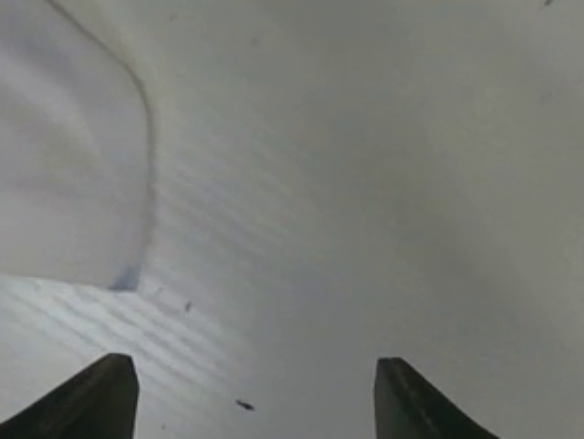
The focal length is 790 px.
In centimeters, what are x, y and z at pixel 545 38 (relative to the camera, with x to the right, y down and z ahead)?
(7.1, -5.0, 22.3)

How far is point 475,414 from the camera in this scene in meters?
0.272

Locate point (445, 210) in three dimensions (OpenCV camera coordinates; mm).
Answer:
(46, -3, 237)

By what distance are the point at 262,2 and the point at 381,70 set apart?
1.49 inches

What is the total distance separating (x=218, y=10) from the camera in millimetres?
200

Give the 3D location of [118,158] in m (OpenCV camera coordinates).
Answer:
(-0.046, -0.016, 0.209)

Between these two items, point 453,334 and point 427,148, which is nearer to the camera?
point 427,148

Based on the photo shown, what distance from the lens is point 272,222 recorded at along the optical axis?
22.6 centimetres

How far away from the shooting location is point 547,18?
0.220 metres

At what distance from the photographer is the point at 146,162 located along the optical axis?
0.694 ft

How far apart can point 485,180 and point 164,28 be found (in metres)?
0.104

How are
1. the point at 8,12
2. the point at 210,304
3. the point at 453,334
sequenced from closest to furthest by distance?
the point at 8,12
the point at 210,304
the point at 453,334

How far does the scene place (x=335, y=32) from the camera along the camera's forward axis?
20.9 cm

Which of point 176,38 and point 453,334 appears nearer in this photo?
point 176,38

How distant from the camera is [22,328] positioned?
0.222m

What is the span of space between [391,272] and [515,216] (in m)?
0.042

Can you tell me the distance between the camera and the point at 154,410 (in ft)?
0.796

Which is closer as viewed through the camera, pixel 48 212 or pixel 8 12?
pixel 8 12

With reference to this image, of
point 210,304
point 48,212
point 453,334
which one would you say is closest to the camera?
point 48,212

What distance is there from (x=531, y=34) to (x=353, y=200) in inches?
2.64

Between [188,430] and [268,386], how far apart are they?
0.030 meters

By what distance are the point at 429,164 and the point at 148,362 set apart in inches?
4.04

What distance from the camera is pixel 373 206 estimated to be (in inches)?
9.11
